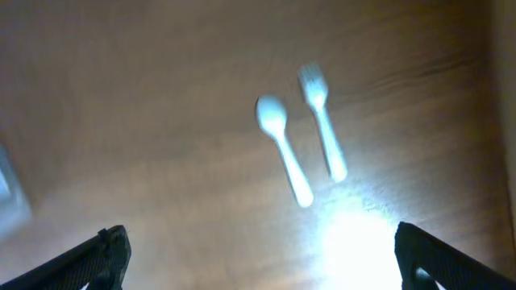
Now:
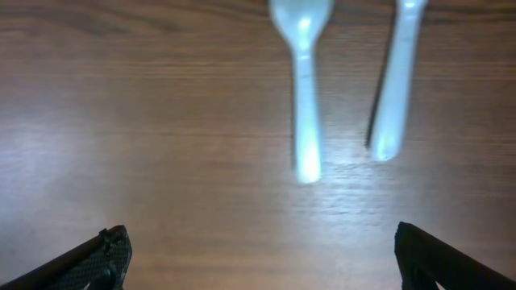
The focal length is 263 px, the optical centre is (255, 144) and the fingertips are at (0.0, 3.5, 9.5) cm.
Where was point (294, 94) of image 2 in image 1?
[282, 159]
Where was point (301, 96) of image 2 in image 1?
[286, 159]
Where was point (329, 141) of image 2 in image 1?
[310, 178]
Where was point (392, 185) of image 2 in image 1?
[355, 193]
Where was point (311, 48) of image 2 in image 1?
[284, 134]
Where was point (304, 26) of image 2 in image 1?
[276, 125]
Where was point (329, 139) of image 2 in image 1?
[310, 177]
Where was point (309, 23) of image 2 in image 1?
[278, 123]
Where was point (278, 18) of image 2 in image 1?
[263, 123]
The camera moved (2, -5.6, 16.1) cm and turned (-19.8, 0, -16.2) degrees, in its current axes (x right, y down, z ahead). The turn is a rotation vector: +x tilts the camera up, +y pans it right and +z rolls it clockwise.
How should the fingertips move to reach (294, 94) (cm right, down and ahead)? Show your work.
Same point in image 1: (282, 159)
Lens distortion: small
Without the rotation = (282, 159) rotated by (19.8, 0, 16.2) degrees = (291, 75)
Parallax in y = 75 - 94 = -19 px
Pixels from centre = 75 - 144 = -69 px
Depth = (focal length * move down - pixels from centre * move ahead) / parallax = (263 * (-5.6) - (-69) * 16.1) / (-19) = (-1472.8 - (-1110.9)) / (-19) = -361.9 / (-19) = 19.0 cm
Right of the camera = (x - centre x) * depth / focal length = (294 - 255) * 19.0 / 263 = 2.8 cm
Down from the camera = (y - centre y) * depth / focal length = (94 - 144) * 19.0 / 263 = -3.6 cm
From the fingertips = (right, down, depth) - fingertips = (2.8, -3.6, 19.0) - (0.0, 3.5, 9.5) = (2.8, -7.1, 9.5) cm
If I closed now, would that point be between the fingertips? no
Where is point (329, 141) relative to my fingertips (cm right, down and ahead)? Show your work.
Same point in image 1: (310, 178)
Lens distortion: small
Without the rotation = (310, 178) rotated by (19.8, 0, 16.2) degrees = (311, 102)
Parallax in y = 102 - 141 = -39 px
Pixels from centre = 102 - 144 = -42 px
Depth = (focal length * move down - pixels from centre * move ahead) / parallax = (263 * (-5.6) - (-42) * 16.1) / (-39) = (-1472.8 - (-676.2)) / (-39) = -796.6 / (-39) = 20.4 cm
Right of the camera = (x - centre x) * depth / focal length = (329 - 255) * 20.4 / 263 = 5.7 cm
Down from the camera = (y - centre y) * depth / focal length = (141 - 144) * 20.4 / 263 = -0.2 cm
From the fingertips = (right, down, depth) - fingertips = (5.7, -0.2, 20.4) - (0.0, 3.5, 9.5) = (5.7, -3.7, 10.9) cm
If I closed now, would that point be between the fingertips? no
